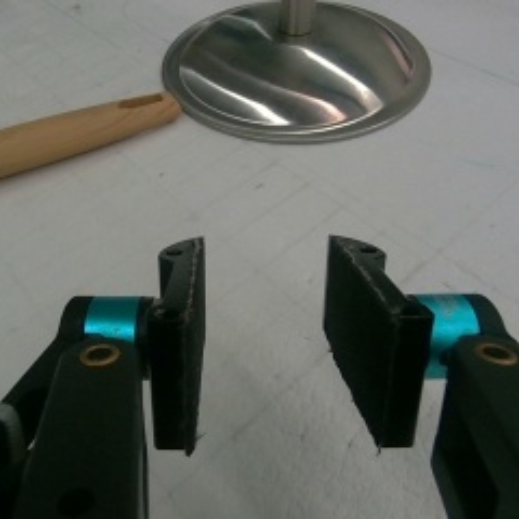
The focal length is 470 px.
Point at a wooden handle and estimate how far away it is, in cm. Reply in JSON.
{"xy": [24, 145], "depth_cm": 20.7}
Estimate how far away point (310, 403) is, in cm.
14.2
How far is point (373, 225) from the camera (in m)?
0.184
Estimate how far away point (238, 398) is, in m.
0.144
